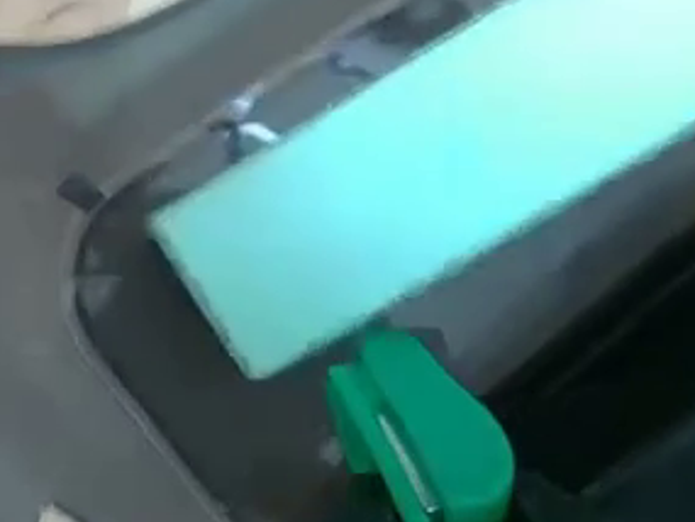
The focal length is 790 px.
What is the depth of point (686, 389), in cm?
12.1
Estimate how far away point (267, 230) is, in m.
0.110
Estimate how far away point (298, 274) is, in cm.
11.2
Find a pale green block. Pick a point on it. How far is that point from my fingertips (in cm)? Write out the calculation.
Where the fingertips would meet: at (446, 506), depth ≈ 10.9 cm
Pale green block: at (662, 28), depth ≈ 10.7 cm
Ahead = object depth - fingertip depth = 10.7 - 10.9 = -0.2 cm
Right of the fingertips ≈ 2.9 cm
Down from the fingertips ≈ -6.5 cm
Total distance = √(ahead² + right² + down²) = √((-0.2)² + 2.9² + (-6.5)²) = 7.1 cm
